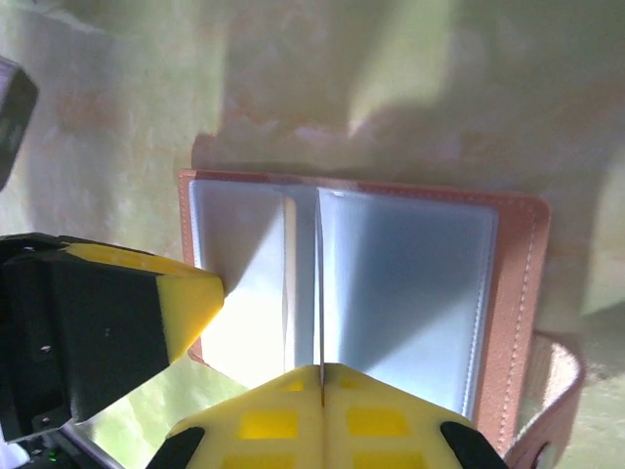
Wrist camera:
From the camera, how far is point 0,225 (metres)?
I'd say 0.378 m.
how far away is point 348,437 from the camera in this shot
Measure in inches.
I'd estimate 2.4 in.
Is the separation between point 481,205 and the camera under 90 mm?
No
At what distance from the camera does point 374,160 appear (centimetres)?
Estimated at 13.2 cm.
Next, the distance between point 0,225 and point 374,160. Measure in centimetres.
Approximately 41.8 cm.
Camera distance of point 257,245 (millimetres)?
Somewhere near 161 mm.
